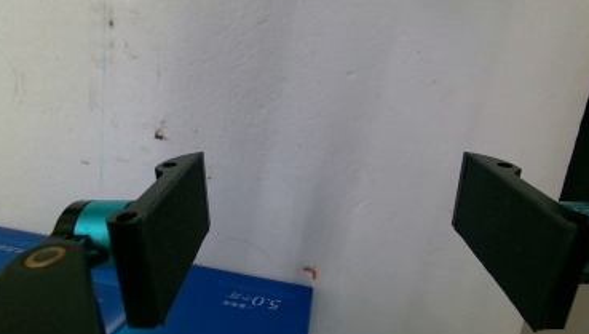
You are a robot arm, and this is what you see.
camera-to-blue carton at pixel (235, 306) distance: 20.3 cm
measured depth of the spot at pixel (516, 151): 20.9 cm
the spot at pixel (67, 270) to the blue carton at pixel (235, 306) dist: 15.6 cm
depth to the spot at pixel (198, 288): 21.8 cm
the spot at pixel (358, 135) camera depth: 21.6 cm
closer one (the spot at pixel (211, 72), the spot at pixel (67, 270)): The spot at pixel (67, 270)
